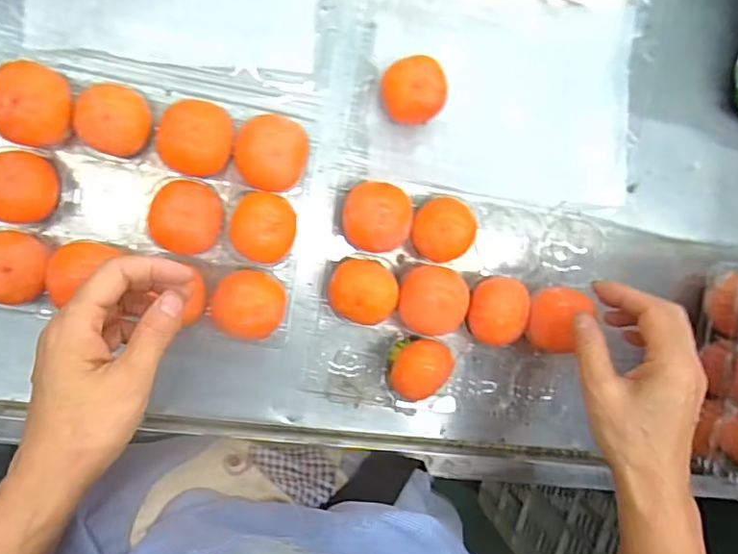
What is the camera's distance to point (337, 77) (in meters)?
0.404

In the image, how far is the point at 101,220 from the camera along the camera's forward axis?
0.396 meters

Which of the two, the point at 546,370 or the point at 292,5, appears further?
the point at 546,370

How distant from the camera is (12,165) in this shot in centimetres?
34.0

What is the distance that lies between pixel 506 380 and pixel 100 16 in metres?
0.399

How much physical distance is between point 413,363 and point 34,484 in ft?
0.810

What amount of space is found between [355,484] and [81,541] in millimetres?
160

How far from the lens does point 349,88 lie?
0.410m

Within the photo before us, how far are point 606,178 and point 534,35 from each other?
12.5cm

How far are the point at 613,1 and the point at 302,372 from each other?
37.8cm

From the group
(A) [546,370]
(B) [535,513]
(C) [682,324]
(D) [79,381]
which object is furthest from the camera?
(B) [535,513]

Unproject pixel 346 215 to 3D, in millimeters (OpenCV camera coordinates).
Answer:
(-17, -43, 403)

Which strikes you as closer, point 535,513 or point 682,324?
point 682,324

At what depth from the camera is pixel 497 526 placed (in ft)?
4.118

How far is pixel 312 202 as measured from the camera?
428mm

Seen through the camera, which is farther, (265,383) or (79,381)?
(265,383)

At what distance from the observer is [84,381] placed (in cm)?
25.7

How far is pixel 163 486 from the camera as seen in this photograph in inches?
12.71

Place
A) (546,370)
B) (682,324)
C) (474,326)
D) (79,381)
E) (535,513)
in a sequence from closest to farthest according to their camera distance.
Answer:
(79,381) → (682,324) → (474,326) → (546,370) → (535,513)

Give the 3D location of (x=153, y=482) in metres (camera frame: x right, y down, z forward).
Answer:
(-0.127, 0.120, 0.324)

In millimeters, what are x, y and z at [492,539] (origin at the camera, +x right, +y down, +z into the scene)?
(246, 532, 1182)

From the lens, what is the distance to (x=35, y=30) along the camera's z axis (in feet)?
1.147

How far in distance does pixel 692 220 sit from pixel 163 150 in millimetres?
451
